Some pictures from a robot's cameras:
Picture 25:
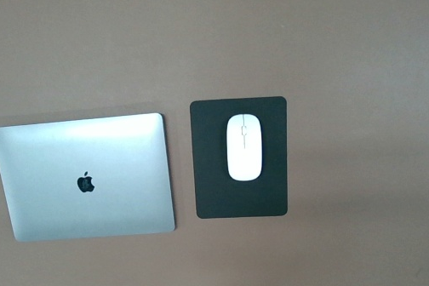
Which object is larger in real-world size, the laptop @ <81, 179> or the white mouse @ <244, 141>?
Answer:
laptop
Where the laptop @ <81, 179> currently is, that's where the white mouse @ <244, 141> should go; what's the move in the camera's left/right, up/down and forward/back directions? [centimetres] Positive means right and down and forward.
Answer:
[-28.8, 6.5, 2.3]
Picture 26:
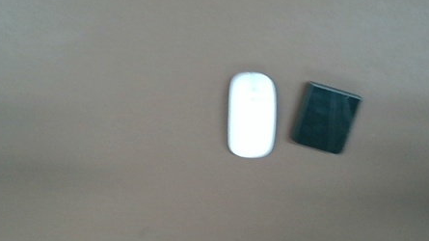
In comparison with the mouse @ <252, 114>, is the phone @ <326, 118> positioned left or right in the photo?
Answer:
right
